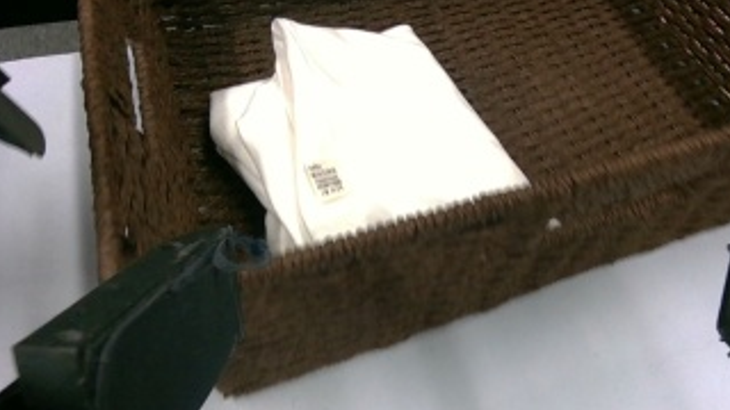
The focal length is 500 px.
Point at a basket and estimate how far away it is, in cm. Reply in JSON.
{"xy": [674, 103], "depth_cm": 35.5}
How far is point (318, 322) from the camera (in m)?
0.194
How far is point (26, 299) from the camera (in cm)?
25.5
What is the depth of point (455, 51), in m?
0.363
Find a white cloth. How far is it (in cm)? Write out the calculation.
Position in the image: (354, 140)
Edges: (219, 152), (455, 87)
Apparent size = sqrt((455 - 219)**2 + (152 - 87)**2) = 245 px
Physical size ~ 14.2 cm
Distance = focal length * physical size / apparent size = 500 * 14.2 / 245 = 29.0 cm
